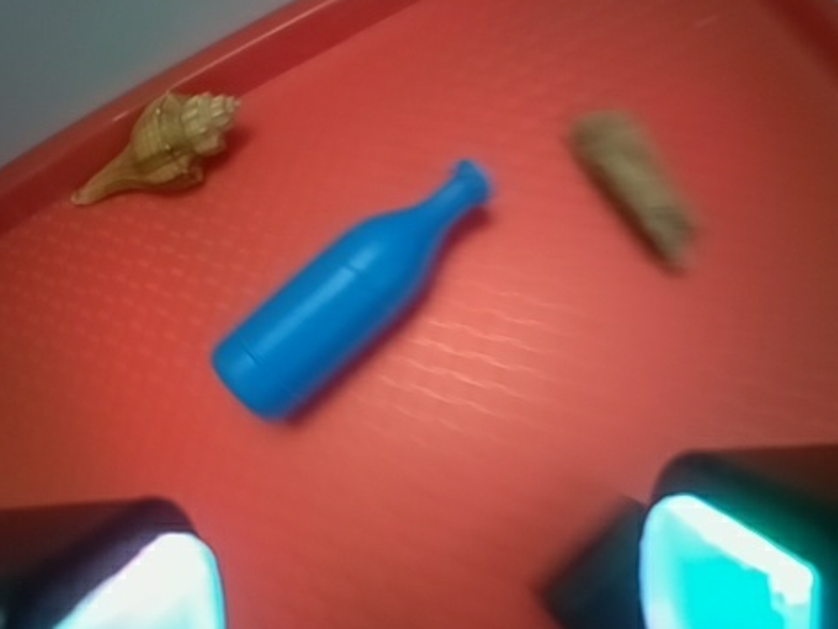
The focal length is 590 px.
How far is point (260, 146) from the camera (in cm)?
23.7
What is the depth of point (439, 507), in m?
0.197
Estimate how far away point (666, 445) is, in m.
0.193
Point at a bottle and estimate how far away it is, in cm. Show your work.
Position in the image: (341, 299)
Opposite edges: (237, 395), (485, 175)
Size in pixels = √((485 − 237)² + (395 − 175)²) = 332 px
Physical size ≈ 11.5 cm
Distance = focal length × physical size / size in pixels = 590 × 11.5 / 332 = 20.4 cm
